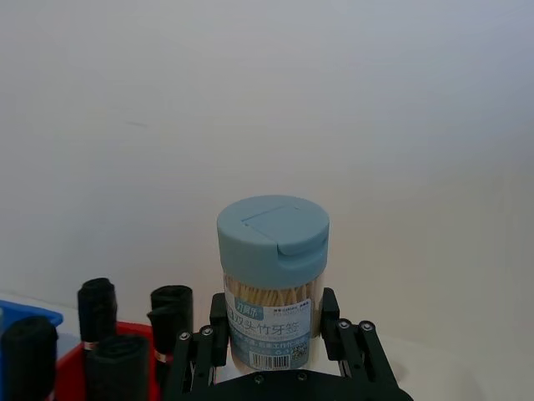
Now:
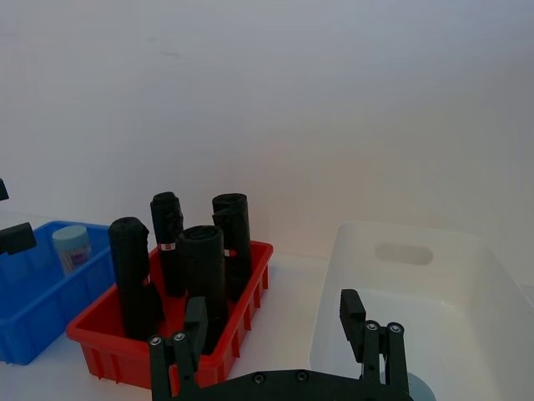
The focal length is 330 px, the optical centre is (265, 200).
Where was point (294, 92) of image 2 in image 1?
[260, 172]
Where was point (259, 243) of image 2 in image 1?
hidden
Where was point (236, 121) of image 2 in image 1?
[196, 197]
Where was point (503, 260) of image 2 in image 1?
[486, 373]
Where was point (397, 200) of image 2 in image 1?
[368, 297]
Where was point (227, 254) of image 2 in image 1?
[163, 360]
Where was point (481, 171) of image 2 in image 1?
[457, 272]
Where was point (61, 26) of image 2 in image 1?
[20, 85]
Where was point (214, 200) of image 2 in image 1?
[153, 293]
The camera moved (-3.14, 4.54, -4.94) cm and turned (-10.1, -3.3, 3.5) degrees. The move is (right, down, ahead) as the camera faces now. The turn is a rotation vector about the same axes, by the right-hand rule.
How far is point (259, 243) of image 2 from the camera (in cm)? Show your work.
In image 1: hidden, so can't triangulate
Depth by eye ≈ 52.3 cm
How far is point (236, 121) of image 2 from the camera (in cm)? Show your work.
In image 1: (196, 197)
Lens distortion: small
Corrected for the turn = (196, 197) rotated by (10.1, 3.3, -3.5) degrees = (213, 142)
Disparity in x = 213 − 236 = -23 px
Pixels from centre = 213 − 265 = -52 px
Depth = (focal length × move right − pixels from centre × move ahead) ÷ disparity = (330 × (-3.14) − (-52) × (-4.94)) ÷ (-23) = (-1036.2 − 256.88) ÷ (-23) = -1293.08 ÷ (-23) = 56.2 cm
